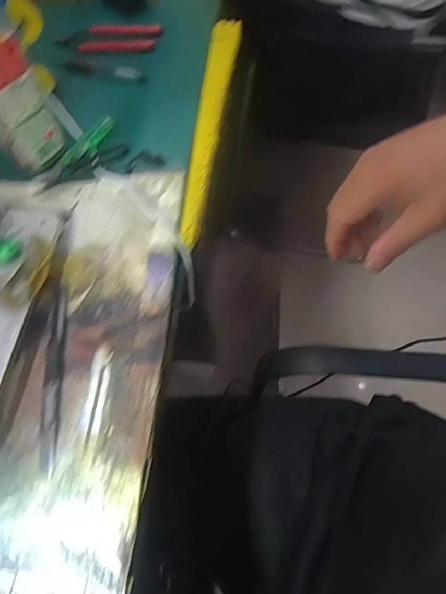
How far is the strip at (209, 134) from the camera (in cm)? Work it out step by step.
Edge pixels: (230, 20), (183, 242)
True span ~ 23.7 cm
Span in pixels = sqrt((230 - 183)**2 + (242 - 20)**2) = 227 px
Focal length ~ 410 px
Depth = focal length * true span / span in pixels = 410 * 23.7 / 227 = 42.8 cm
